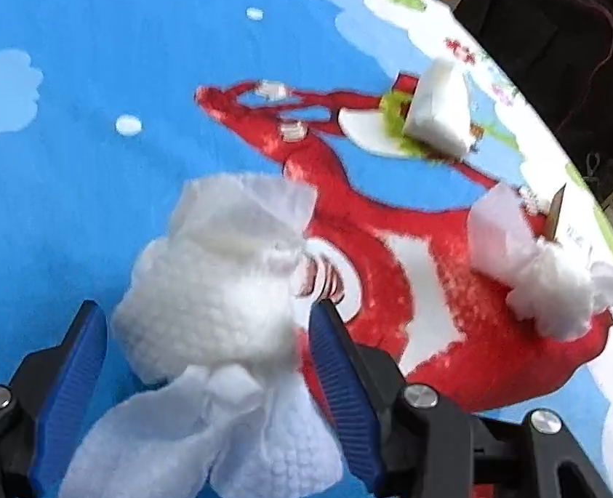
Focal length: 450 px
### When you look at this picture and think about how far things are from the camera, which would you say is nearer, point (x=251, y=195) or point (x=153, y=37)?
Point (x=251, y=195).

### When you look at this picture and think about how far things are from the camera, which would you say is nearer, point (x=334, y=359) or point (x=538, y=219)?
Point (x=334, y=359).

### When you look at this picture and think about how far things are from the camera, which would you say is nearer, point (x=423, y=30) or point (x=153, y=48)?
Point (x=153, y=48).

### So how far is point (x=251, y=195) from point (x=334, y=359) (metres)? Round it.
Approximately 0.05 m.

